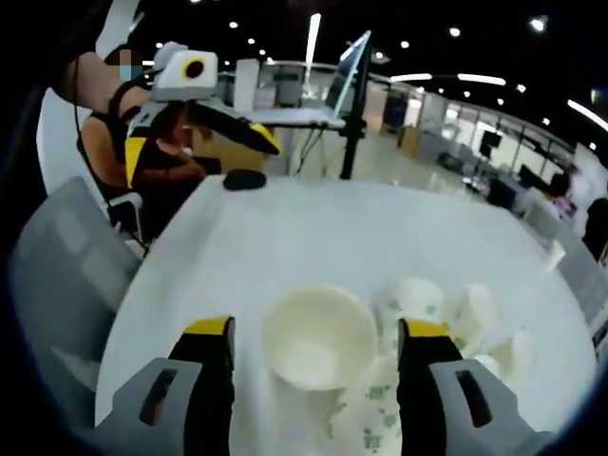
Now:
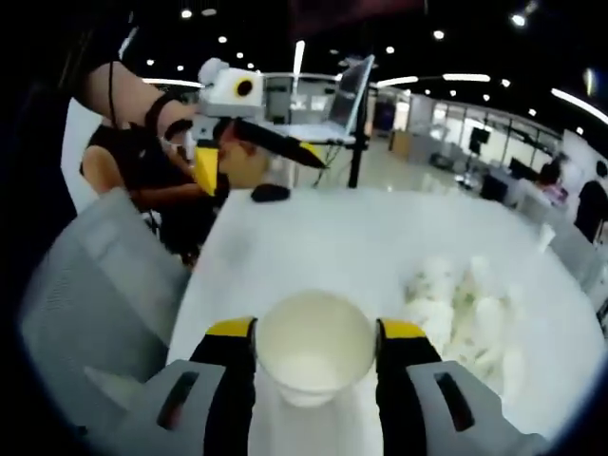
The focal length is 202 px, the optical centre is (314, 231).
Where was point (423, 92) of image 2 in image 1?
[436, 91]
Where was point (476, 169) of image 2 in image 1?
[485, 173]
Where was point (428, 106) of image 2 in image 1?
[441, 105]
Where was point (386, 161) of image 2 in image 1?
[393, 157]
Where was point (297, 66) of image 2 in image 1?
[310, 56]
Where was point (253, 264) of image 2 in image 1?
[201, 260]
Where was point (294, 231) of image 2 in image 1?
[258, 224]
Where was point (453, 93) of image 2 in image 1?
[467, 94]
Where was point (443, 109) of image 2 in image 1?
[455, 110]
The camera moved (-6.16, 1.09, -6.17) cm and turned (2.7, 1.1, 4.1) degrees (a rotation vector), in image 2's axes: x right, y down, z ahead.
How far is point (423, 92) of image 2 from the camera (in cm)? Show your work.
Same point in image 1: (436, 91)
Lens distortion: too large to triangulate
Estimated depth ≈ 390.9 cm
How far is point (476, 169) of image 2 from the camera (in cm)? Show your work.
Same point in image 1: (485, 173)
Lens distortion: too large to triangulate
Estimated depth ≈ 347.4 cm
